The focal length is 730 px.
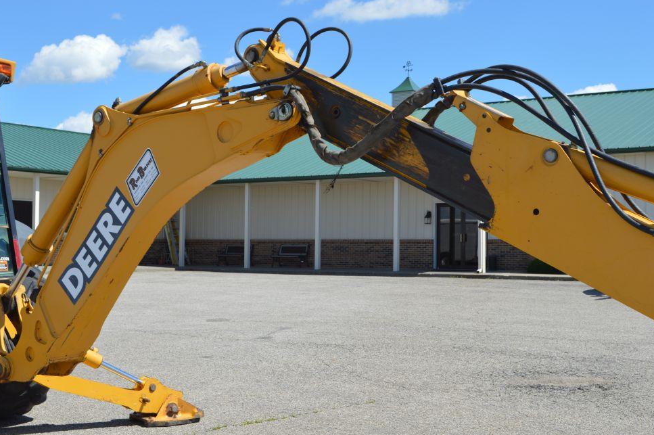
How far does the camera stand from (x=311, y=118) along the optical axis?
388 centimetres

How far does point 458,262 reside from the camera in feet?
84.0

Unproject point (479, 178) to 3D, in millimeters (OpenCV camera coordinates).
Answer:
(697, -176, 3349)

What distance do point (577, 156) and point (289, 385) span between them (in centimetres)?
466

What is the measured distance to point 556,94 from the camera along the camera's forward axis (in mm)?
3181

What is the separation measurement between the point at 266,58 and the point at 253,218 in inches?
1035

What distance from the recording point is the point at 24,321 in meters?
4.97

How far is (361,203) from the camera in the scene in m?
27.5

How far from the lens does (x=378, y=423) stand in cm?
579

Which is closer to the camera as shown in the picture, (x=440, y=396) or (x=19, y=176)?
(x=440, y=396)

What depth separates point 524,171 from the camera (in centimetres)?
314

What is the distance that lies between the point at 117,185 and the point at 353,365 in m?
4.31

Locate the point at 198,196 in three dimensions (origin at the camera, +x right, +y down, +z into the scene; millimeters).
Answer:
(-5581, -911, 31813)

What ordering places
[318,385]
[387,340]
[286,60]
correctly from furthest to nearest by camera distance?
[387,340] → [318,385] → [286,60]

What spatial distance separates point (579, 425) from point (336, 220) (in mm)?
22364

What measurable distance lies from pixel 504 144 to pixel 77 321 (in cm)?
298

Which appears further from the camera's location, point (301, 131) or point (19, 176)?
point (19, 176)

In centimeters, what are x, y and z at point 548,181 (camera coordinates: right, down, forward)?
(93, -15, 309)

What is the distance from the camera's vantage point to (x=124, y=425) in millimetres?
5620

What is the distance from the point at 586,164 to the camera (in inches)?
120

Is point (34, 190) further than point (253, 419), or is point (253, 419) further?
point (34, 190)

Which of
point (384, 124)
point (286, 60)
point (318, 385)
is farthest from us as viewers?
point (318, 385)

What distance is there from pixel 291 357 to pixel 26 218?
2370 cm
